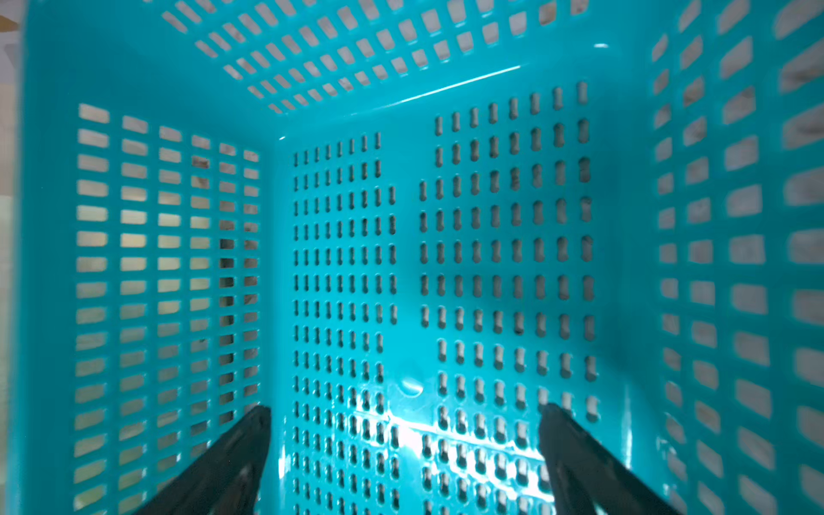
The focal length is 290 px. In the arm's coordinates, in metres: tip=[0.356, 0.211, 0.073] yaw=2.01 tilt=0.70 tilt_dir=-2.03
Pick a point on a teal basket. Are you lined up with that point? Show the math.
Teal basket: pixel (404, 220)
Going straight down, the gripper lands at: (452, 371)
Error right in the picture ≈ -0.024 m
Error up in the picture ≈ 0.071 m
Picture right, in the arm's axes = (cos(yaw), sin(yaw)) = (cos(2.01), sin(2.01)) = (-0.425, 0.905)
Picture up, in the arm's axes = (-sin(yaw), cos(yaw)) = (-0.905, -0.425)
Move = error right * picture right + error up * picture up = -0.024 * (-0.425, 0.905) + 0.071 * (-0.905, -0.425) = (-0.054, -0.052) m
Target = tip + move = (0.356, 0.211) + (-0.054, -0.052) = (0.302, 0.159) m
Length of the move = sqrt((-0.054)^2 + (-0.052)^2) = 0.075 m
Lined up (within 0.02 m)? 0.075 >= 0.02, so no
